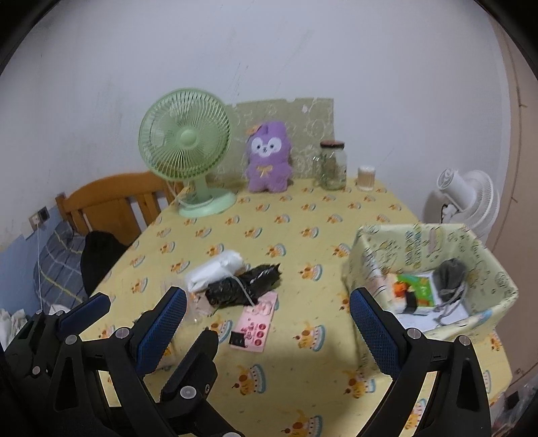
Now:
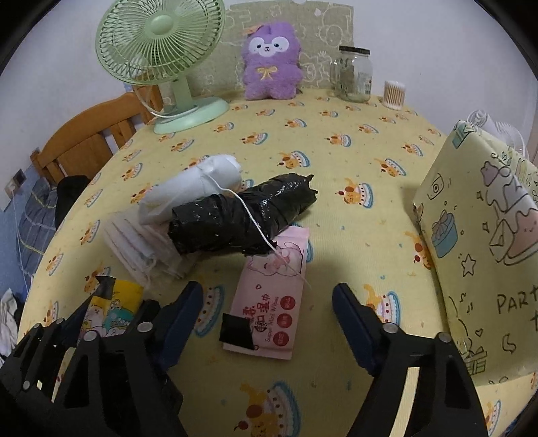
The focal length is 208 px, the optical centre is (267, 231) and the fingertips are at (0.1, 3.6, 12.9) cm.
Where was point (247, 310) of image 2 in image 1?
[243, 329]
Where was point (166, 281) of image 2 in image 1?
[201, 317]
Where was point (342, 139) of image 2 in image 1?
[312, 231]
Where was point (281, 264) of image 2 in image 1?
[261, 309]
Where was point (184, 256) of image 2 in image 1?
[212, 305]
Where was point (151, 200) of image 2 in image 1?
[196, 276]
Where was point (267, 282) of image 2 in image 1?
[253, 317]
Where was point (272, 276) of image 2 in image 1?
[256, 315]
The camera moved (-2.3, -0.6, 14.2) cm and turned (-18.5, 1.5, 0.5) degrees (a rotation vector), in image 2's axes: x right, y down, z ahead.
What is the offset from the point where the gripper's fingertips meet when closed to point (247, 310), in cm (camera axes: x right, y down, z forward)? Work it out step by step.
In image 1: (243, 329)
Lens distortion: too large to triangulate
Depth by eye ≈ 11.4 cm
Right of the camera ≈ -1.2 cm
Down from the camera ≈ 4.6 cm
From the fingertips = (right, down, depth) − fingertips = (-1.2, 4.6, 11.4) − (0.1, 3.6, 12.9) = (-1.3, 1.0, -1.5) cm
Between the fingers? yes
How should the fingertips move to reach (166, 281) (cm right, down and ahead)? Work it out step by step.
In image 1: (201, 317)
Lens distortion: too large to triangulate
Depth by eye ≈ 13.9 cm
Right of the camera ≈ -7.5 cm
Down from the camera ≈ 3.7 cm
From the fingertips = (right, down, depth) − fingertips = (-7.5, 3.7, 13.9) − (0.1, 3.6, 12.9) = (-7.6, 0.1, 1.0) cm
Between the fingers? no
